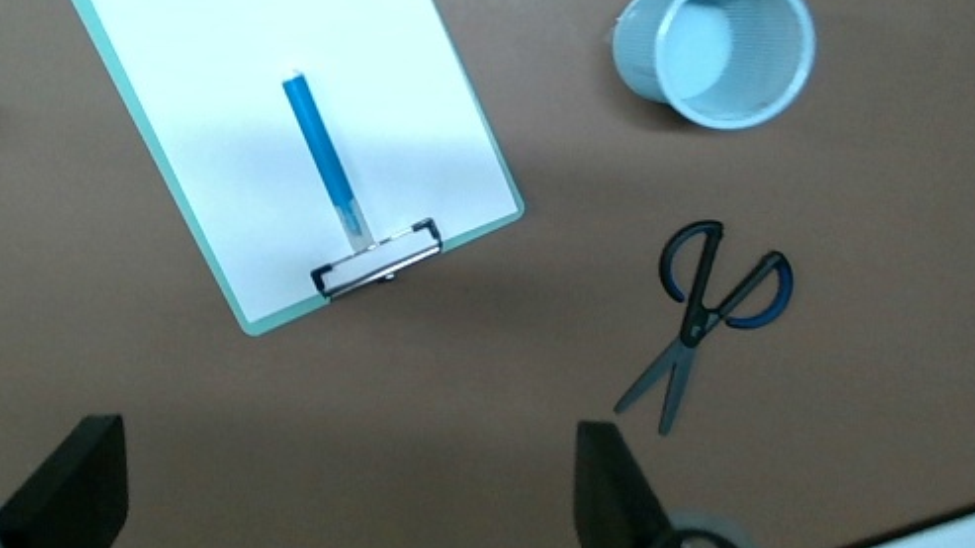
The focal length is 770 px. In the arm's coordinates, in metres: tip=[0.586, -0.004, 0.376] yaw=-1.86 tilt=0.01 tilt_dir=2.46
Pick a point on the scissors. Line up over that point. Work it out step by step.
Scissors: pixel (697, 325)
Where the gripper would land: (390, 178)
Error right in the image: about 0.219 m
Error up in the image: about -0.110 m
Image right, in the arm's axes = (cos(yaw), sin(yaw)) = (cos(-1.86), sin(-1.86)) = (-0.285, -0.958)
Image up, in the arm's axes = (-sin(yaw), cos(yaw)) = (0.958, -0.285)
Move = error right * image right + error up * image up = 0.219 * (-0.285, -0.958) + (-0.110) * (0.958, -0.285) = (-0.168, -0.178) m
New position = tip + move = (0.586, -0.004) + (-0.168, -0.178) = (0.418, -0.182) m
Distance to move = sqrt((-0.168)^2 + (-0.178)^2) = 0.245 m
Lined up to begin with (within 0.02 m)? 0.245 >= 0.02, so no
